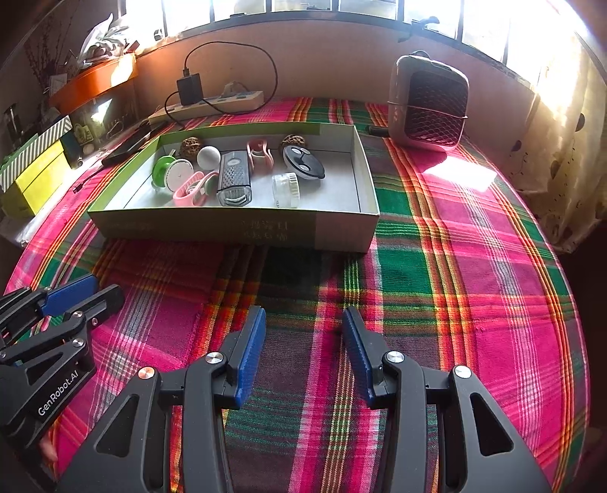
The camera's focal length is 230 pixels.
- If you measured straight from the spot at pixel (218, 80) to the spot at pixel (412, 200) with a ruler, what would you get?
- roughly 52.5 centimetres
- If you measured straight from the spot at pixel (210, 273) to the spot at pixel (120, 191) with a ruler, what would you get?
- roughly 15.4 centimetres
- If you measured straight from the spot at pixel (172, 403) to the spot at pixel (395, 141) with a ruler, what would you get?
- roughly 34.8 centimetres
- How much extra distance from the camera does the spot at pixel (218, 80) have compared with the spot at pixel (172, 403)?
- roughly 35.6 centimetres
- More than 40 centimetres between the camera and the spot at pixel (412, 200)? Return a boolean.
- false
